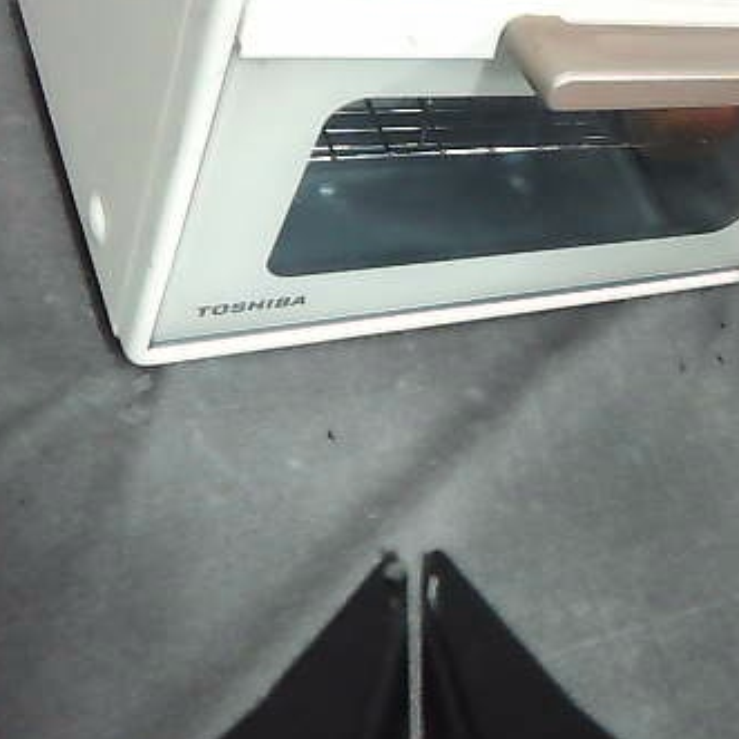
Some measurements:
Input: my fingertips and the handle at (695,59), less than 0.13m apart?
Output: no
